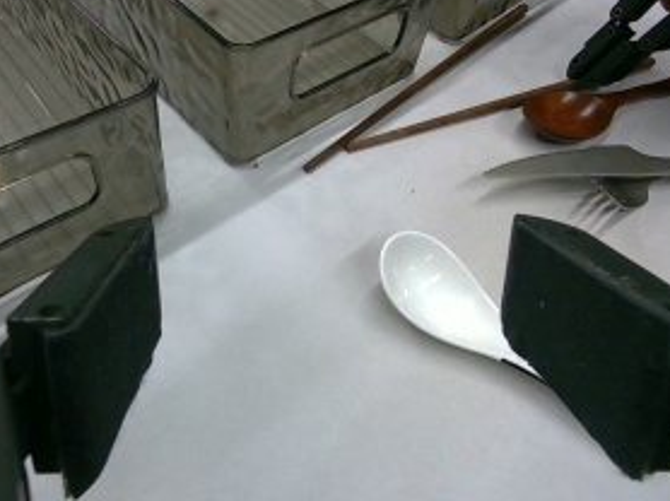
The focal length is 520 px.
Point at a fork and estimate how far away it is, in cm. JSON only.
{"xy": [623, 193], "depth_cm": 28.8}
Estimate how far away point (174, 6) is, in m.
0.240
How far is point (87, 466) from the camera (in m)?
0.071
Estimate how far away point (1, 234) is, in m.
0.240
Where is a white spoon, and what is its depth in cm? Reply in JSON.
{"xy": [432, 287], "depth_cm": 23.5}
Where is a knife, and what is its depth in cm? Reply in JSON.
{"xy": [606, 160], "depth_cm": 28.9}
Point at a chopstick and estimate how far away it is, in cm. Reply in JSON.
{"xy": [516, 13], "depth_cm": 39.1}
